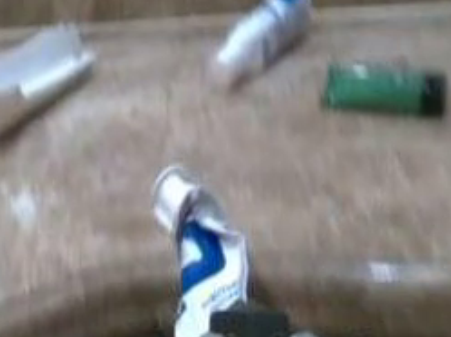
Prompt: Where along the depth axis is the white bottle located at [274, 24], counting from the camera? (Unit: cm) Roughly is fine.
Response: It's about 58 centimetres away.

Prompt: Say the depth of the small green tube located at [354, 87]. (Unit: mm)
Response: Close to 488 millimetres.

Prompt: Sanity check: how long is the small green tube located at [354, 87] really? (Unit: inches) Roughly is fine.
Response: I'd put the small green tube located at [354, 87] at 4 inches.

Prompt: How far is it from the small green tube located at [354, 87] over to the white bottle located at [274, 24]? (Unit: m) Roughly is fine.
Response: Close to 0.12 metres.

